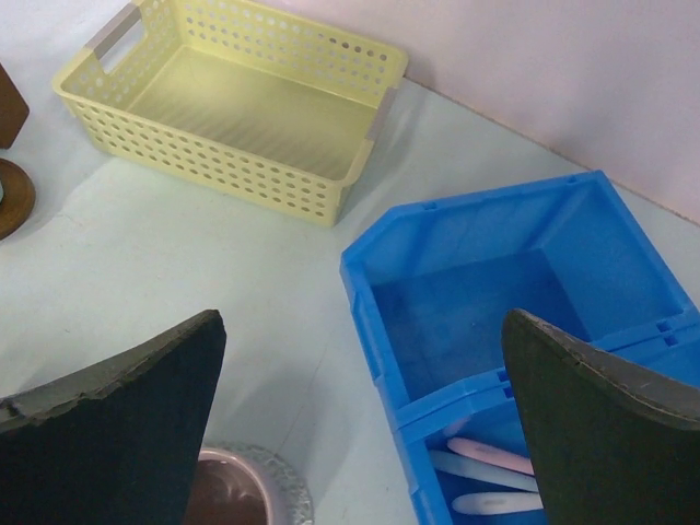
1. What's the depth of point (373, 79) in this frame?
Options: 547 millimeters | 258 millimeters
547 millimeters
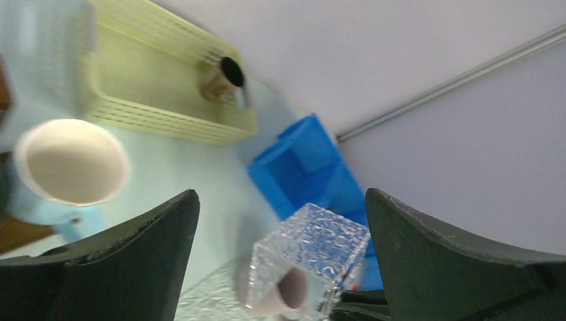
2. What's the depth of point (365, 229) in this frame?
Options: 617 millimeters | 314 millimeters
314 millimeters
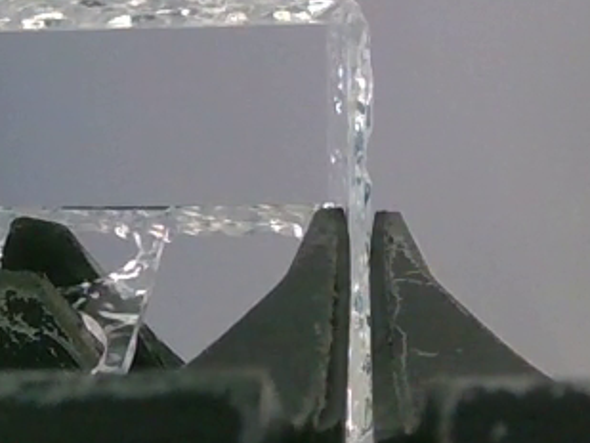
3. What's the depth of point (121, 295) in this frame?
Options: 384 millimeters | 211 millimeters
211 millimeters
